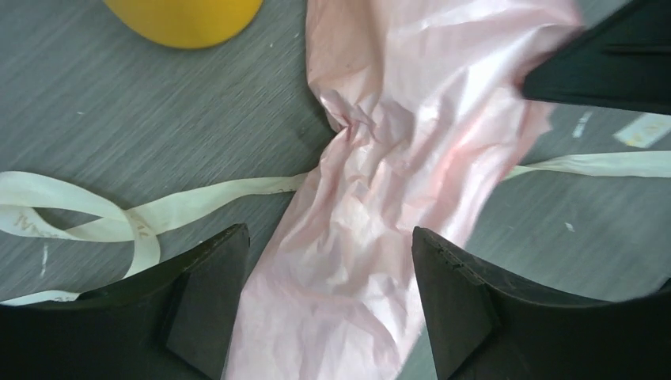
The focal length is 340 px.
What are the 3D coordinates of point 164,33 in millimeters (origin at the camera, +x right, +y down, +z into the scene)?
(-118, -108, 234)

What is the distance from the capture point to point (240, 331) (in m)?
0.238

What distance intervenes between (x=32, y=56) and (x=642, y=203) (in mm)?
514

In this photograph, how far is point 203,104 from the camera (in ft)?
0.869

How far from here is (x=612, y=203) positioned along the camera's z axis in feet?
0.974

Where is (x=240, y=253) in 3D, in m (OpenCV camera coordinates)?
(-0.039, 0.026, 0.138)

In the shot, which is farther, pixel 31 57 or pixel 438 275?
pixel 31 57

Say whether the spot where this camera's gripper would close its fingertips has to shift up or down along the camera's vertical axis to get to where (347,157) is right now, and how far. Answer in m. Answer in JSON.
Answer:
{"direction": "up", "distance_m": 0.039}

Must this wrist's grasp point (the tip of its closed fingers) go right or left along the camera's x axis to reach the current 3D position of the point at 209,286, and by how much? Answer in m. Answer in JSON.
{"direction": "left", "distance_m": 0.035}

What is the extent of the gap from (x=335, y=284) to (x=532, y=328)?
0.155m

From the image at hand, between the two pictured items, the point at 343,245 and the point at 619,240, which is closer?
the point at 343,245

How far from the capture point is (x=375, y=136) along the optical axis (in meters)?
0.201

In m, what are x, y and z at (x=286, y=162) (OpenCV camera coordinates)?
(-0.039, -0.022, 0.270)

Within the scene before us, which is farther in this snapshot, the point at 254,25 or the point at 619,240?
the point at 619,240

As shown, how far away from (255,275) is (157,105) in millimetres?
150

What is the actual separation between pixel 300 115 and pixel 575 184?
0.243 meters

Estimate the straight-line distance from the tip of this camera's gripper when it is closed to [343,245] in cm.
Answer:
5.6

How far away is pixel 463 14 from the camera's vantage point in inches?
6.43

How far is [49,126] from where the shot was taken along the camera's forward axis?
0.832ft

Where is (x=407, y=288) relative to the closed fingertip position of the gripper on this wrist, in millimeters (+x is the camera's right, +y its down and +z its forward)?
(45, 37, 45)

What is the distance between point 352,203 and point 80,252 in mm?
212

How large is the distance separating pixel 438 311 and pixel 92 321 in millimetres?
96

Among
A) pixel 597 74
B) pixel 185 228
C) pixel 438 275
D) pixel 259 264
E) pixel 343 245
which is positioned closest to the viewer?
pixel 438 275

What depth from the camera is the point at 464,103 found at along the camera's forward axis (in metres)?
0.168

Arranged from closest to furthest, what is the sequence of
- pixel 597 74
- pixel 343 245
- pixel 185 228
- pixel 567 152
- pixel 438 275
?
1. pixel 438 275
2. pixel 597 74
3. pixel 343 245
4. pixel 185 228
5. pixel 567 152

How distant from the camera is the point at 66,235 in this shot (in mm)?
250

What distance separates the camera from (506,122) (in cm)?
18.4
